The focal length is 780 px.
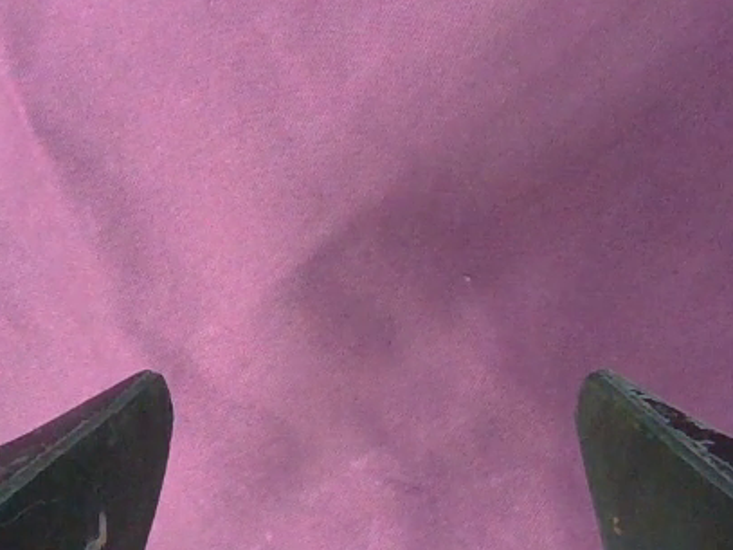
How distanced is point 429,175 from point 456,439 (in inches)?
2.53

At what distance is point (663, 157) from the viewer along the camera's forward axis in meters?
0.170

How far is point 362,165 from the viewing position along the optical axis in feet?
0.606

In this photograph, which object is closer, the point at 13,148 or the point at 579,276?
the point at 579,276

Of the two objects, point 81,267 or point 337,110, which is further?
point 81,267

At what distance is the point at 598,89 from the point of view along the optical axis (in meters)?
0.170

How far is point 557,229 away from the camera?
17.7 centimetres

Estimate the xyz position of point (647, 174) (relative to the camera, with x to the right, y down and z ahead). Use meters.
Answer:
(0.062, -0.022, 0.171)

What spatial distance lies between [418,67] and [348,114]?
0.064ft

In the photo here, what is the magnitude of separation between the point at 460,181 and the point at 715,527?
0.107m

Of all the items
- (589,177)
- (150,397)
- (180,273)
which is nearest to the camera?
(150,397)

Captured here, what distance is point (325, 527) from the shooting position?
7.98 inches

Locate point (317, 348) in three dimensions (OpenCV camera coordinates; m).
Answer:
(-0.012, 0.019, 0.195)

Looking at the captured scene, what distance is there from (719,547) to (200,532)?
15.6 cm

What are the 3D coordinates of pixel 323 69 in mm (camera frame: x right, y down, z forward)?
(-10, -48, 183)

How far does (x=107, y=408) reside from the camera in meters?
0.120

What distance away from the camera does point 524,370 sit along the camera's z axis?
0.184 meters

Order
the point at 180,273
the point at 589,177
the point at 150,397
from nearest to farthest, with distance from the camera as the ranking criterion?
the point at 150,397 < the point at 589,177 < the point at 180,273

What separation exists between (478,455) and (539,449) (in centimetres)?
1.5

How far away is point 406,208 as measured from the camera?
0.184 m

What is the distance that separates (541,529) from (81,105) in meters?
0.156

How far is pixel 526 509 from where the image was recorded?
19.0cm

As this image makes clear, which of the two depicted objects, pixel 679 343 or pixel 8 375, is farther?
pixel 8 375
